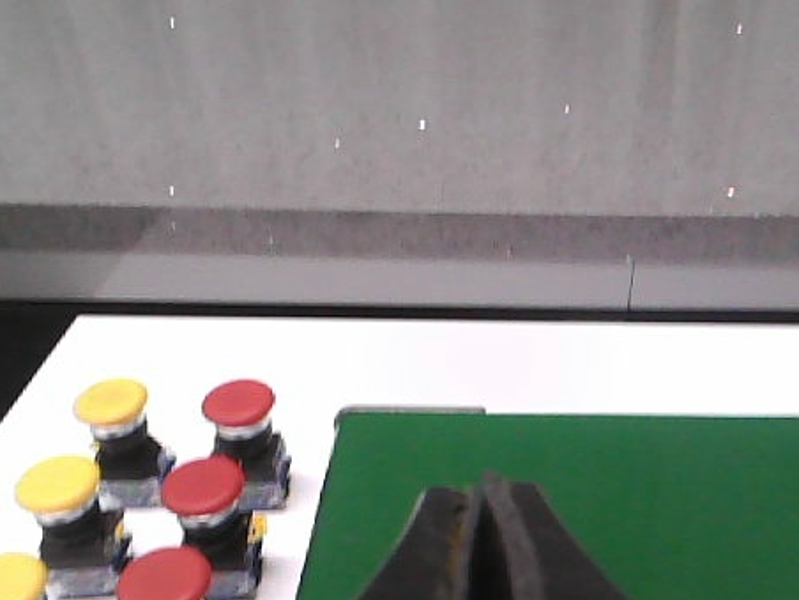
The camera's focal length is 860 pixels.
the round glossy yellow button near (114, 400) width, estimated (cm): 3.7
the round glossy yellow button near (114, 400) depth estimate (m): 0.460
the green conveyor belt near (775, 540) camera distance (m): 0.386
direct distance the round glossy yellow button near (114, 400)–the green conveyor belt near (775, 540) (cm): 33.7
